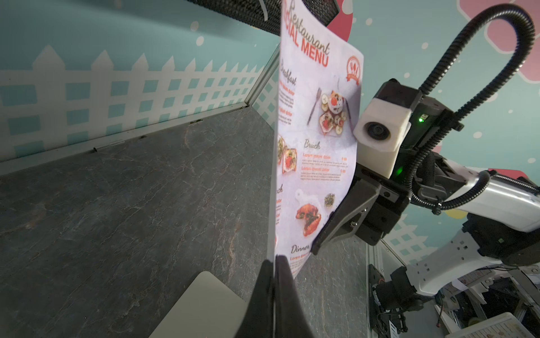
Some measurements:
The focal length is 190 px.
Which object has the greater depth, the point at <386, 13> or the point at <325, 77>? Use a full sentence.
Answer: Of the point at <386, 13> and the point at <325, 77>, the more remote from the camera is the point at <386, 13>.
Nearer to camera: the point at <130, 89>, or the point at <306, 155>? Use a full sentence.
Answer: When the point at <130, 89> and the point at <306, 155> are compared by distance to the camera, the closer is the point at <306, 155>.
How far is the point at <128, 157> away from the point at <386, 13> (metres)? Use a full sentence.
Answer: As the crow flies, the point at <128, 157> to the point at <386, 13> is 0.791m.
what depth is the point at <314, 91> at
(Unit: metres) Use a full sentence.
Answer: The point at <314, 91> has a depth from the camera of 0.136m.
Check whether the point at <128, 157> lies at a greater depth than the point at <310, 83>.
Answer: yes
